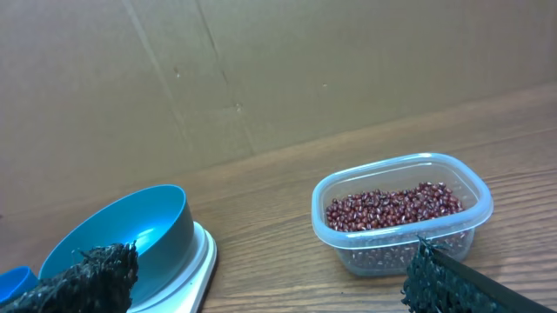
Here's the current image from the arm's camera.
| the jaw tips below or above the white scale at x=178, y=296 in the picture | above |
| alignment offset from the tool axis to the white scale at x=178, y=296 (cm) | left: 11, down: 20 |
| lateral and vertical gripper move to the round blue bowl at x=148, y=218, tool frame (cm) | left: 19, down: 18 |
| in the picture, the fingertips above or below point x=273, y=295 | above |
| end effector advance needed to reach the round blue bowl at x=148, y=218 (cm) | 26 |
